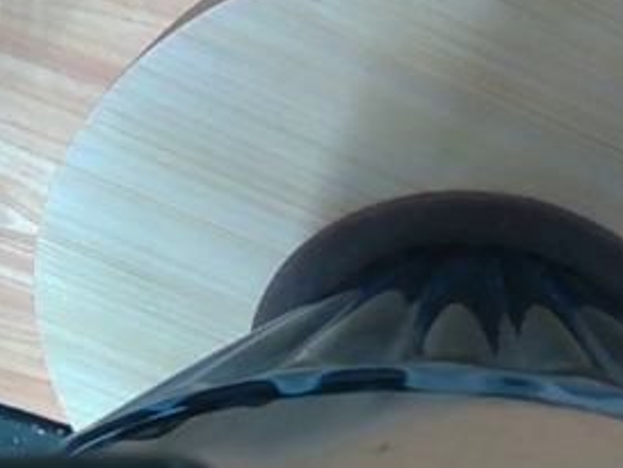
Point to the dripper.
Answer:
(432, 329)

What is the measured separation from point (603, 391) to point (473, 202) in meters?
0.038

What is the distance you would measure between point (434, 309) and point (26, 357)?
23.3cm

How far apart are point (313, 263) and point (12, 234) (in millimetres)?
181

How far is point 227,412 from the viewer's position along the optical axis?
0.271ft

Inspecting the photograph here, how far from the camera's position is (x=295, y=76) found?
4.42 inches

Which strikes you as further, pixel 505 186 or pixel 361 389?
pixel 505 186

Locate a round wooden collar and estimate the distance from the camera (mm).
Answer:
[500,124], 109 mm

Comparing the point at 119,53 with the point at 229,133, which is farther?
the point at 119,53

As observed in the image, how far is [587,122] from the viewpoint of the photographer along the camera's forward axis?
0.106 metres

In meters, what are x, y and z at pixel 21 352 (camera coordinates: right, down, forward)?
(-0.084, 0.034, 0.311)

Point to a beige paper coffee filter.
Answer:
(366,453)

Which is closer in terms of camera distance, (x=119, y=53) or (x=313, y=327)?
(x=313, y=327)

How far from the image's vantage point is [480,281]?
10.6cm

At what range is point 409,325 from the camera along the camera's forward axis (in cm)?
9.8

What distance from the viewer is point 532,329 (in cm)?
9.6

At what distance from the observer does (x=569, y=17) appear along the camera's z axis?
0.330ft

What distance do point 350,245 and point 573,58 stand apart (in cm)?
3.6

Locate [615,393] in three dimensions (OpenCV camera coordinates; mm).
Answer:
(26, 14, 82)

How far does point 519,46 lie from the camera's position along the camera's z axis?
104 millimetres
